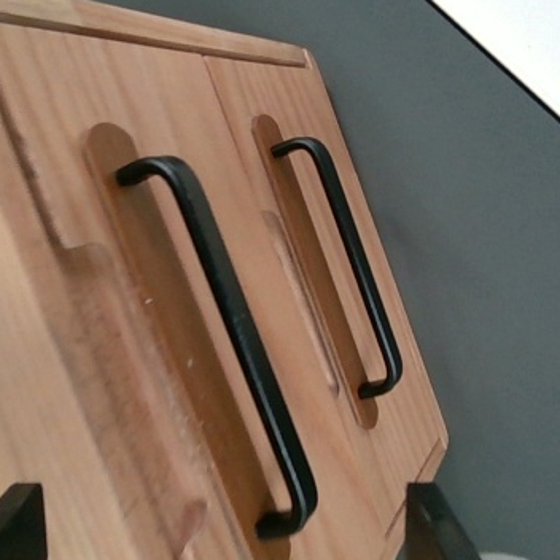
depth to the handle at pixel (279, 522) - 259 millimeters
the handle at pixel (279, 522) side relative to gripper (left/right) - right
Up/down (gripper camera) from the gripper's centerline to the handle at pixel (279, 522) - down
